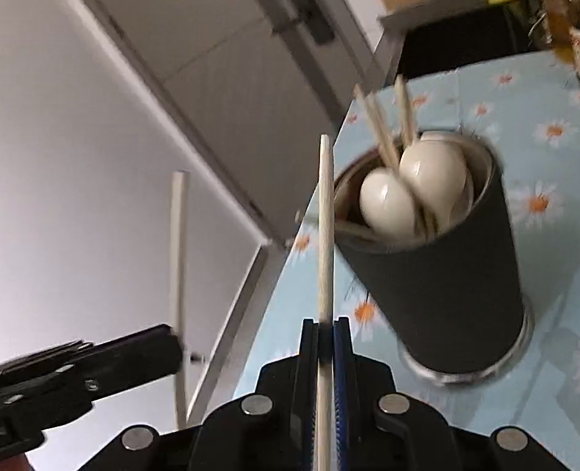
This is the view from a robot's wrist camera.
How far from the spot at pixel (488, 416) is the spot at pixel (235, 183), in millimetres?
That's roughly 1678mm.
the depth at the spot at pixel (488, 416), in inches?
Somewhere near 9.0in.
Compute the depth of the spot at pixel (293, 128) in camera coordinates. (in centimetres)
Maybe 147.2cm.
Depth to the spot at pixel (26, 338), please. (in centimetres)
It's roughly 103.2cm from the lens.
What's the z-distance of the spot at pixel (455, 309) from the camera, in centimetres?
Depth: 19.8cm.
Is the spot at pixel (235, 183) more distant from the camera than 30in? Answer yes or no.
yes
